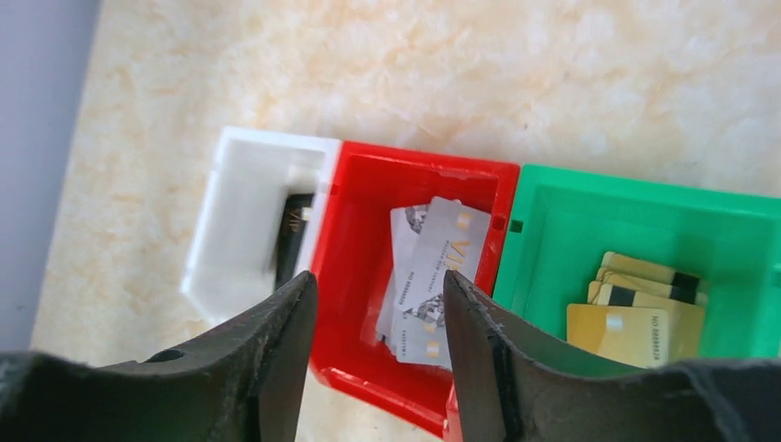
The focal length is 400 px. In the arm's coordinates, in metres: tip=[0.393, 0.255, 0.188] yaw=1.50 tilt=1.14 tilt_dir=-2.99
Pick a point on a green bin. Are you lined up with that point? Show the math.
Green bin: at (706, 232)
Going straight down, the gripper lands at: (481, 296)
Offset right in the image ≈ 0.130 m
Offset up in the image ≈ 0.028 m
Image right, in the arm's axes = (cos(yaw), sin(yaw)) = (cos(1.50), sin(1.50)) = (0.071, 0.997)
Image up, in the arm's axes = (-sin(yaw), cos(yaw)) = (-0.997, 0.071)
Move = offset right * image right + offset up * image up = 0.130 * (0.071, 0.997) + 0.028 * (-0.997, 0.071) = (-0.019, 0.132) m
New position = tip + move = (0.393, 0.255) + (-0.019, 0.132) = (0.374, 0.387) m
Length of the move = sqrt((-0.019)^2 + 0.132^2) = 0.133 m
Lined up (within 0.02 m)? 0.133 >= 0.02, so no
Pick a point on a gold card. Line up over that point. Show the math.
Gold card: at (622, 333)
Going straight down, the gripper lands at: (481, 296)
Offset right in the image ≈ 0.088 m
Offset up in the image ≈ -0.025 m
Image right, in the arm's axes = (cos(yaw), sin(yaw)) = (cos(1.50), sin(1.50)) = (0.071, 0.997)
Image up, in the arm's axes = (-sin(yaw), cos(yaw)) = (-0.997, 0.071)
Move = offset right * image right + offset up * image up = 0.088 * (0.071, 0.997) + (-0.025) * (-0.997, 0.071) = (0.031, 0.086) m
New position = tip + move = (0.393, 0.255) + (0.031, 0.086) = (0.424, 0.341) m
Length of the move = sqrt(0.031^2 + 0.086^2) = 0.091 m
Lined up before the move (within 0.02 m)? 0.091 >= 0.02, so no
